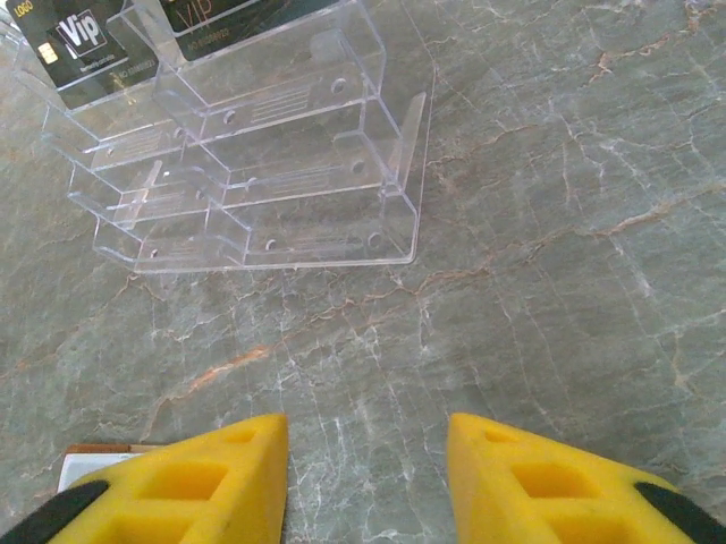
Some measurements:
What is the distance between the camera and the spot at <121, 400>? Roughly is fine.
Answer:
10in
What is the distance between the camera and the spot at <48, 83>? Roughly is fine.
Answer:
9in
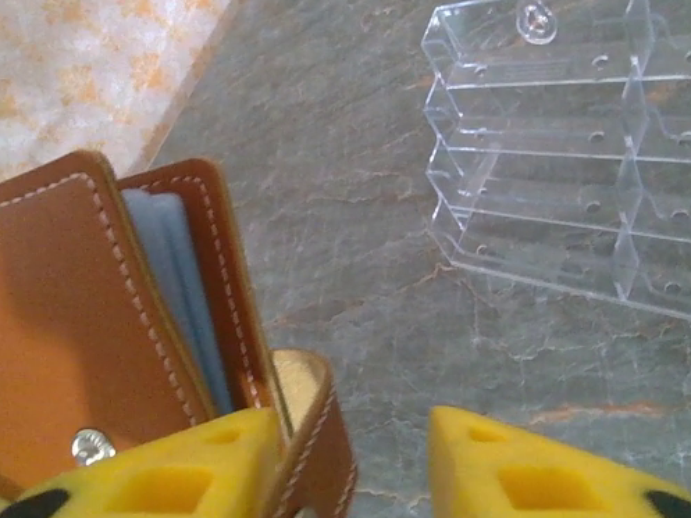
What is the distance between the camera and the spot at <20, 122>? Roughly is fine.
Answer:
25in
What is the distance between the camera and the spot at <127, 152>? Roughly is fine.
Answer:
28in
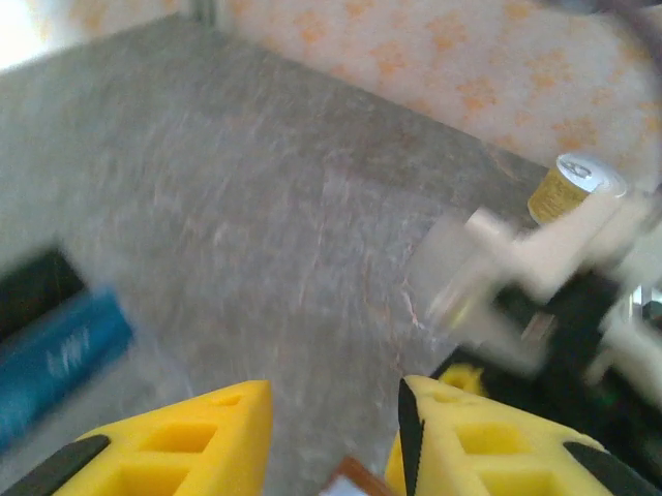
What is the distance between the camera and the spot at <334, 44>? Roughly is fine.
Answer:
25in
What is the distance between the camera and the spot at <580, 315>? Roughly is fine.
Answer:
4in
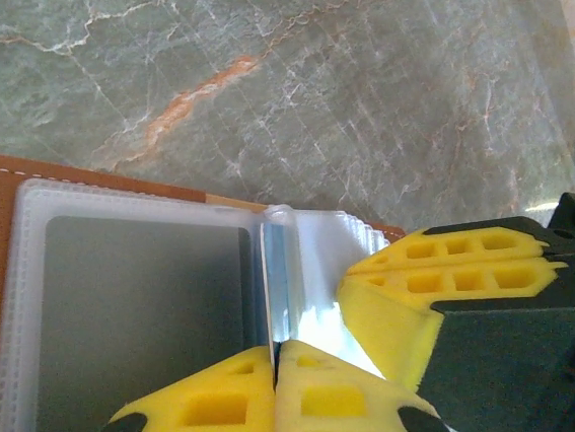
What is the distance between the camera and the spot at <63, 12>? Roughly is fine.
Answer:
4in
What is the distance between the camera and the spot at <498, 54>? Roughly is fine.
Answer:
12in
